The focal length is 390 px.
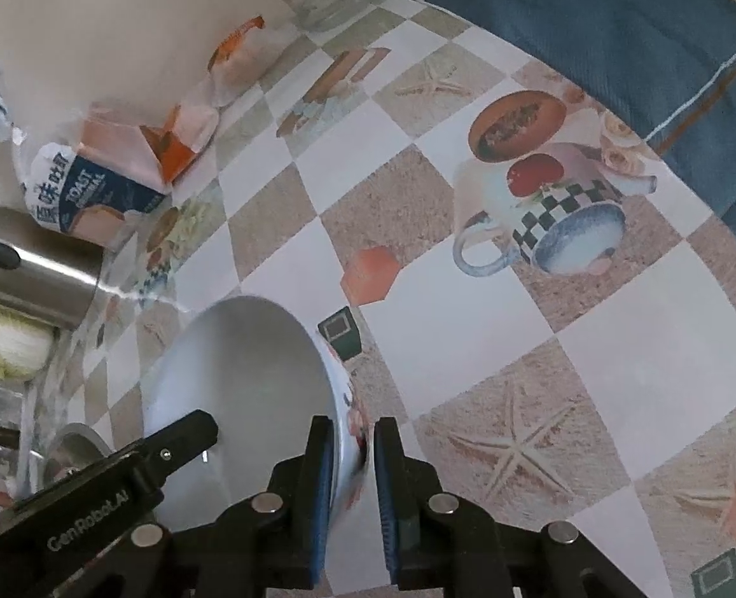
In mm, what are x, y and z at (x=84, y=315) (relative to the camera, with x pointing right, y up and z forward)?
(-367, -16, 410)

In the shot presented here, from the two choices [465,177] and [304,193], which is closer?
[465,177]

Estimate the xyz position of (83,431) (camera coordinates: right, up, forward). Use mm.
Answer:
(-183, -83, 192)

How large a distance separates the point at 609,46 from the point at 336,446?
0.785 ft

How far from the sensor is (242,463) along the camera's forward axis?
0.514 ft

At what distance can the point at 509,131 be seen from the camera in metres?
0.170

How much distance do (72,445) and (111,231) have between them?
25.0 cm

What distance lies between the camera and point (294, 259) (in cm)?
21.7

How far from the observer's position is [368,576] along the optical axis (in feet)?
0.444

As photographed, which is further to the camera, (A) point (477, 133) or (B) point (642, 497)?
(A) point (477, 133)

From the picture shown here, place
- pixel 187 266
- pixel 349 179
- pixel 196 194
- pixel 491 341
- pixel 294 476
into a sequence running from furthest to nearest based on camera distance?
pixel 196 194 > pixel 187 266 > pixel 349 179 > pixel 491 341 > pixel 294 476

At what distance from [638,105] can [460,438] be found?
0.573 ft

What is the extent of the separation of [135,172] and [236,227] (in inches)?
6.47

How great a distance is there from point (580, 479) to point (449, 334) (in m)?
0.077

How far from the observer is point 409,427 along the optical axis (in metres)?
0.151

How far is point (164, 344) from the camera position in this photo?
0.876ft

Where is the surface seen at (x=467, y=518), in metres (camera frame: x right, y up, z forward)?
(0.021, -0.045, 0.069)

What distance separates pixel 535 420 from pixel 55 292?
1.700 feet

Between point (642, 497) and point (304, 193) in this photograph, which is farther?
point (304, 193)

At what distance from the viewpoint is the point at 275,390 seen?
0.161 metres

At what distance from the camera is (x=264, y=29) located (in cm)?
31.3

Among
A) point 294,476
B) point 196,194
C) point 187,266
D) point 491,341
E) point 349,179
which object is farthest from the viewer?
point 196,194

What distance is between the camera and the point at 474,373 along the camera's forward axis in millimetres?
145
